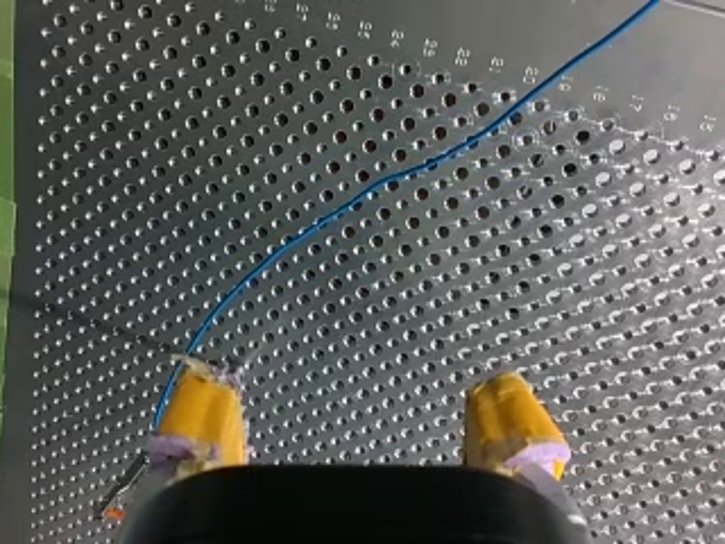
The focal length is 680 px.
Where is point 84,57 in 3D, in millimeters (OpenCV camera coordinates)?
(-185, -143, 456)

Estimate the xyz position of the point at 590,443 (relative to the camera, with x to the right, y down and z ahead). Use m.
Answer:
(0.159, 0.119, 0.478)

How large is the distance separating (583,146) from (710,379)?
0.17 metres

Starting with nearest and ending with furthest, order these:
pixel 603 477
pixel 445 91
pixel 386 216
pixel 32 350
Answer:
pixel 445 91 < pixel 386 216 < pixel 603 477 < pixel 32 350

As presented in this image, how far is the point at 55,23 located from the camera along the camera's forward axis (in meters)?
0.45

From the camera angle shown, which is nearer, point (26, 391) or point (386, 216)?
point (386, 216)

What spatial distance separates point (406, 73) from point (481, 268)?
131 mm

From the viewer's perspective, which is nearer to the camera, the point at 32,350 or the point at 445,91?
the point at 445,91

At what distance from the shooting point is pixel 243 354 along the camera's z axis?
20.33 inches

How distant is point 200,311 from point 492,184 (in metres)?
0.23

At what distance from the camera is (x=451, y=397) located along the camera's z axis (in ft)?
1.62

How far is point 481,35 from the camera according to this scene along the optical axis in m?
0.39

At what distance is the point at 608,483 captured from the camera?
0.48 metres

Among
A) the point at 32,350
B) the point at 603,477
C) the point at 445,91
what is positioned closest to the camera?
the point at 445,91

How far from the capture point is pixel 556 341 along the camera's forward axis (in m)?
0.46

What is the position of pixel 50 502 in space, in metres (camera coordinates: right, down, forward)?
(-0.293, 0.216, 0.631)

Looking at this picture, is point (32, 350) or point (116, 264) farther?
point (32, 350)

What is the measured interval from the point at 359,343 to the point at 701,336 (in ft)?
0.72

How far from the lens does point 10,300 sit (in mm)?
549

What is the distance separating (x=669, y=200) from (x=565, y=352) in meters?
0.12

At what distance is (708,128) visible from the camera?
1.264ft

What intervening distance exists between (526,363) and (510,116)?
0.17 metres

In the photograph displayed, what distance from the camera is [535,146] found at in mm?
410
